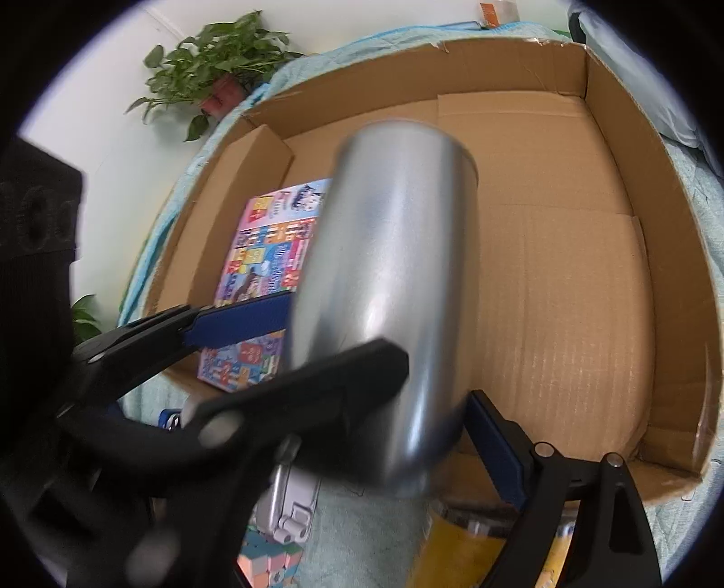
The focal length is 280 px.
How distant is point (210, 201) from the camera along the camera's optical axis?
0.252 metres

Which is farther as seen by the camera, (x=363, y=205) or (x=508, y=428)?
(x=363, y=205)

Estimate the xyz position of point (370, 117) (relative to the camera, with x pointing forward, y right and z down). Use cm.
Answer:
(28.5, 0.9, -24.3)

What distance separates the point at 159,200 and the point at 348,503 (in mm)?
882

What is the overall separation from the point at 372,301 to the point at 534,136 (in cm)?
23.5

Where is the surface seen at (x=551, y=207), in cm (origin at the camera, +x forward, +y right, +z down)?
(15.9, 13.8, -7.7)

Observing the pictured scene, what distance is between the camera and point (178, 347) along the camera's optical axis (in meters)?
0.106

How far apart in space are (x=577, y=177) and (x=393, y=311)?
0.204 m

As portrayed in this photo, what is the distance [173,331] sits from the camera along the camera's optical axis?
103 millimetres

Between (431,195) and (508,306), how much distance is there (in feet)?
0.314

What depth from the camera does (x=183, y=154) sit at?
2.101ft

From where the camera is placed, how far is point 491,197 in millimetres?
184

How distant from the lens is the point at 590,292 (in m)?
0.134

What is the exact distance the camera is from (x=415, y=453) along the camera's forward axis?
8.4 centimetres

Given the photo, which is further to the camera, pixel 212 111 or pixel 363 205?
pixel 212 111

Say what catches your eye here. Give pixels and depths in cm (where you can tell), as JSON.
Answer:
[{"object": "potted plant", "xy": [217, 73]}, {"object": "canister", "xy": [389, 281], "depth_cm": 9.4}, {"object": "white hinged case", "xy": [290, 502], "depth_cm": 17.2}, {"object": "puzzle cube", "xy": [272, 561]}, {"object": "yellow can", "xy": [457, 543], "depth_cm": 7.4}]

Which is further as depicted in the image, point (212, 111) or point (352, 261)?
point (212, 111)

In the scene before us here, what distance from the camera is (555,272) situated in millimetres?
148
